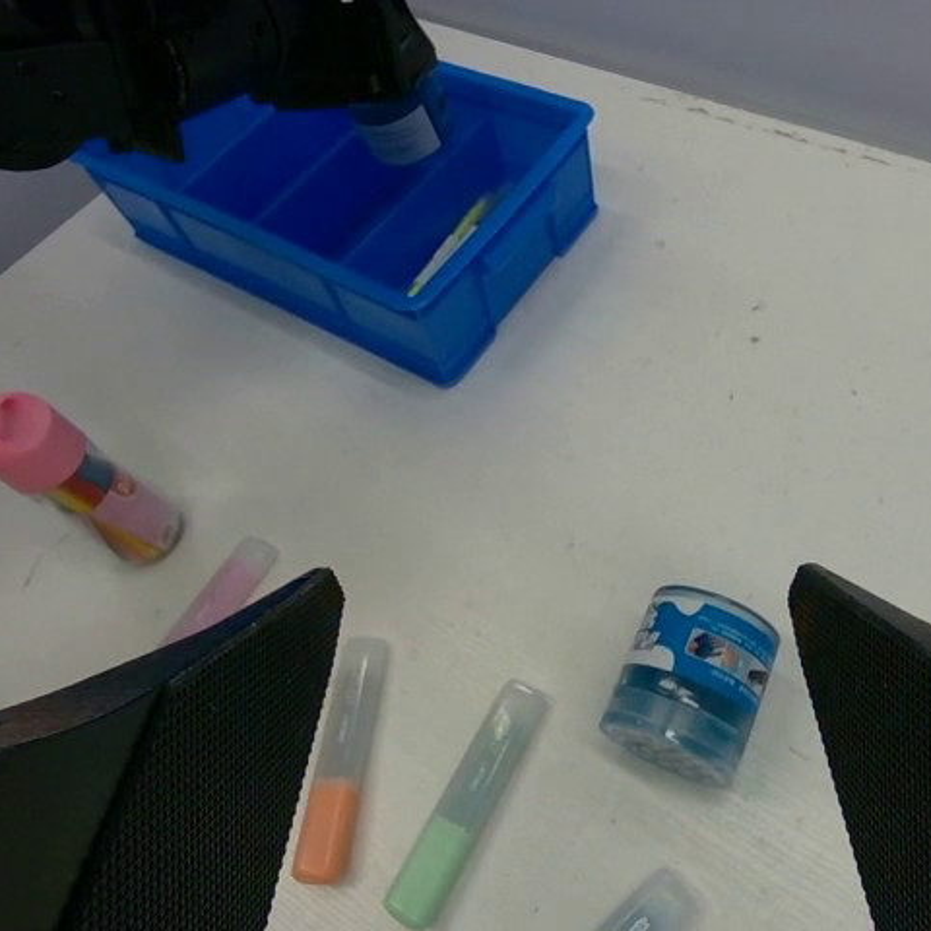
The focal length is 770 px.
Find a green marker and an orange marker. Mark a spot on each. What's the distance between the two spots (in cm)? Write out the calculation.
Green marker: at (437, 858), depth ≈ 35.0 cm
Orange marker: at (326, 842), depth ≈ 35.4 cm
Gap in the image plane ≈ 5.3 cm
Depth gap = 35.4 - 35.0 = 0.4 cm
Straight-line distance = sqrt(gap in the image plane^2 + depth gap^2) = sqrt(5.3^2 + 0.4^2) = 5.3 cm
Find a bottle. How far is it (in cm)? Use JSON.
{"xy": [24, 441], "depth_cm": 36.0}
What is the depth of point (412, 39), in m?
0.414
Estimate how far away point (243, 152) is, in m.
0.571
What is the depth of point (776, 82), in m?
0.610
